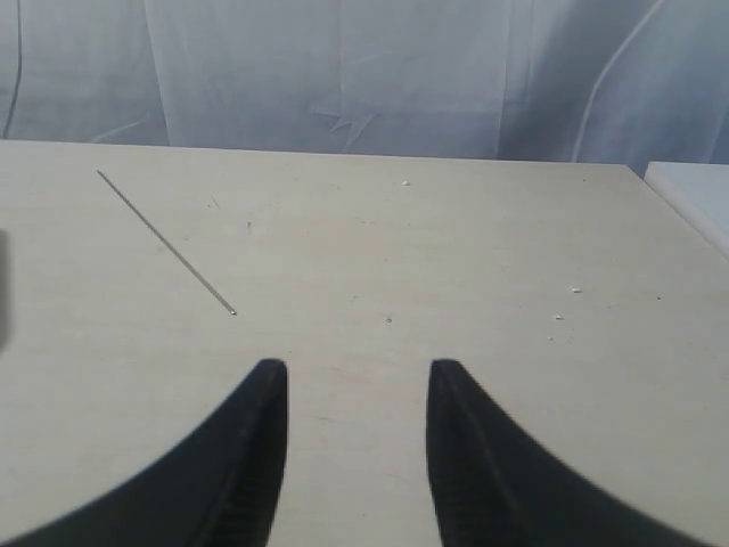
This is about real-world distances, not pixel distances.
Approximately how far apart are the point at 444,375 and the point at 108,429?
11.03 inches

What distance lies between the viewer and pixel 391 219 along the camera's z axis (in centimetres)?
55.2

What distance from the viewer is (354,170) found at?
2.106ft

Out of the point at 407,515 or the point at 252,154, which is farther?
the point at 252,154

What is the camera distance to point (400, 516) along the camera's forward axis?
292mm

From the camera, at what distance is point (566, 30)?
0.698 meters

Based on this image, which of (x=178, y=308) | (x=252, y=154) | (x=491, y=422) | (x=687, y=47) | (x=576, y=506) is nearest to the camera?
(x=576, y=506)

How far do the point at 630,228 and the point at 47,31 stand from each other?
0.698 metres

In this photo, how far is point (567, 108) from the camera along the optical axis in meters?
0.749

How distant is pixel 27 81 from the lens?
713 mm

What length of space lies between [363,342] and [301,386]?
6.0 centimetres

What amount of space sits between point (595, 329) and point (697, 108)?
48.1 cm

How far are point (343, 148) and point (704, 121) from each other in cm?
48.1

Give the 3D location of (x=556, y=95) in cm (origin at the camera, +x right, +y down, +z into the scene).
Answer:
(25.3, -20.3, 73.8)

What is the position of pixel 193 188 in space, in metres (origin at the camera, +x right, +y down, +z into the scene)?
(-0.174, -0.063, 0.578)

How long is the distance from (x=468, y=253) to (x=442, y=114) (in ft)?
0.988

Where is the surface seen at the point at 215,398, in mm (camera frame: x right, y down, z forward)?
(-91, 92, 349)

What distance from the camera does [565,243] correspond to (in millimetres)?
531

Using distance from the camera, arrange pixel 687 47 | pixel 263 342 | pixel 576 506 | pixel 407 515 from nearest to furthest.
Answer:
pixel 576 506 < pixel 407 515 < pixel 263 342 < pixel 687 47

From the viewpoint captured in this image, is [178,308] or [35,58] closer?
[178,308]

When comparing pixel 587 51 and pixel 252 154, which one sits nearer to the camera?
pixel 252 154

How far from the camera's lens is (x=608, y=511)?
68 millimetres

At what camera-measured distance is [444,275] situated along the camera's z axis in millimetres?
475
